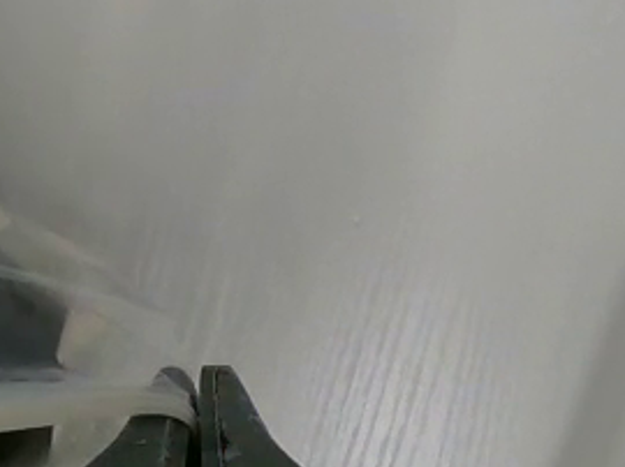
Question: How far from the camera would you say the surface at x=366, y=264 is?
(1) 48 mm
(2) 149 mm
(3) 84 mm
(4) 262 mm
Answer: (4) 262 mm

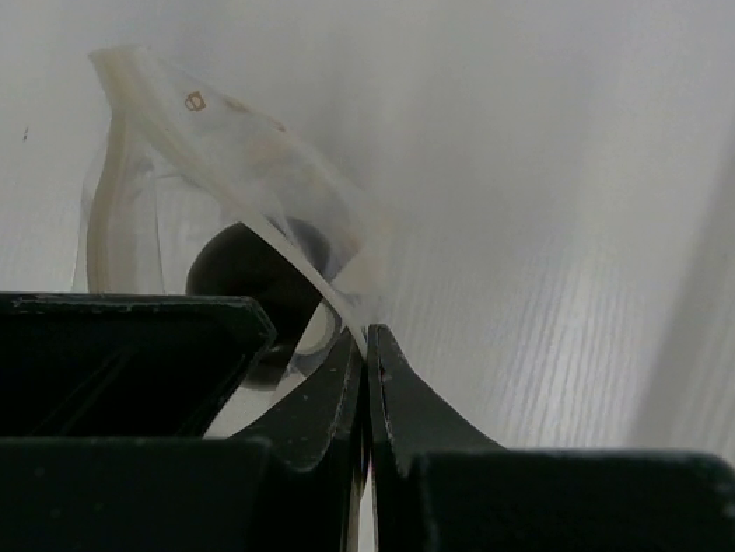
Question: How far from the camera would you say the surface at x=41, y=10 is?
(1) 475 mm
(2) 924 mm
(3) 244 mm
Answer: (3) 244 mm

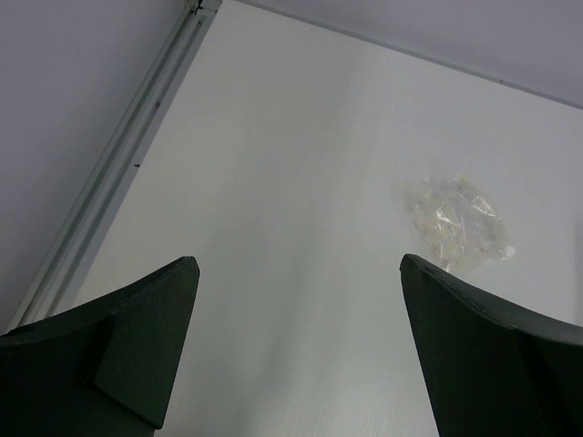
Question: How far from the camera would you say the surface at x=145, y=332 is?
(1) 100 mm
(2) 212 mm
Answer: (1) 100 mm

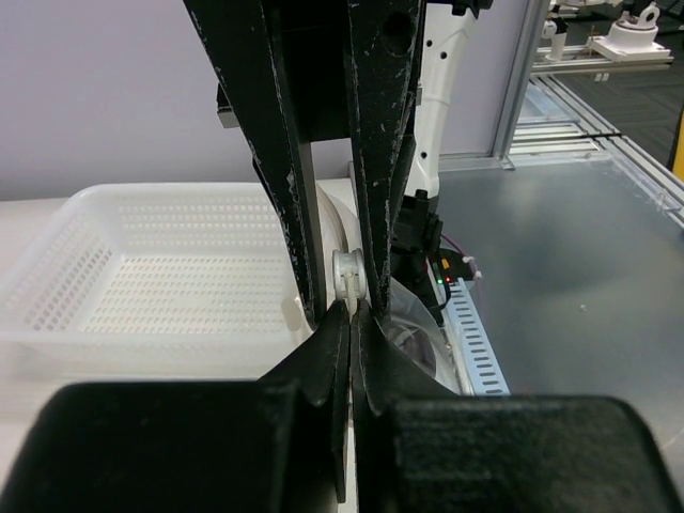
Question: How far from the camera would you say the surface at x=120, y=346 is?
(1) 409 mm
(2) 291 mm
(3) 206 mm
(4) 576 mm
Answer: (1) 409 mm

